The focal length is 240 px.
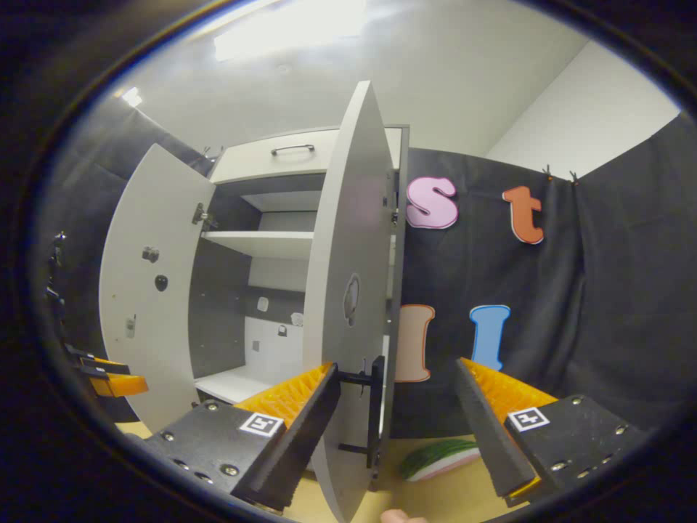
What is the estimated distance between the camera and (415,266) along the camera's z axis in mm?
701

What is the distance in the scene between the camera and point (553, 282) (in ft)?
1.957

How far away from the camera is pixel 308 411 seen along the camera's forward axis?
0.091 meters

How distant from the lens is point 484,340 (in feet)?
2.041

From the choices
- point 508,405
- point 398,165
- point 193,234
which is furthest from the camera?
point 193,234

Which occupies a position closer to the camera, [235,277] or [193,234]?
[193,234]

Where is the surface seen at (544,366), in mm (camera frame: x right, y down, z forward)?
(690, 444, 541)

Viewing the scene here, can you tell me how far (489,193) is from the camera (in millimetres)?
715

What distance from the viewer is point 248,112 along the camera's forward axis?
1.414 metres

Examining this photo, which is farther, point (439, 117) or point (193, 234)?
point (439, 117)

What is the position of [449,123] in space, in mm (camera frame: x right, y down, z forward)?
(736, -1268, 1432)

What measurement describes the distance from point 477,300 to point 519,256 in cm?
24.8

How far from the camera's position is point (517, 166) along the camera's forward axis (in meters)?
0.728

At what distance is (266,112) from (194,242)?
1.625 meters

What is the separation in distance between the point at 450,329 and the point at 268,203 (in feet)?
2.324

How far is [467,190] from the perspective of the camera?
73.0 cm

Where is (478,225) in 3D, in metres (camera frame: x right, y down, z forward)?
(0.437, -0.144, 0.696)

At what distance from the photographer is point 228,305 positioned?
632 millimetres

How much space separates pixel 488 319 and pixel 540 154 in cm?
124.7

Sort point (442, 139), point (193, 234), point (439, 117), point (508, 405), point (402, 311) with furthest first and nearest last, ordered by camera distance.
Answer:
1. point (442, 139)
2. point (439, 117)
3. point (402, 311)
4. point (193, 234)
5. point (508, 405)

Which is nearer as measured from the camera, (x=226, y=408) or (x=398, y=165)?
(x=226, y=408)

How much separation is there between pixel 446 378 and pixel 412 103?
189.9cm

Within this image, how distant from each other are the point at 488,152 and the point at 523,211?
1.441 metres
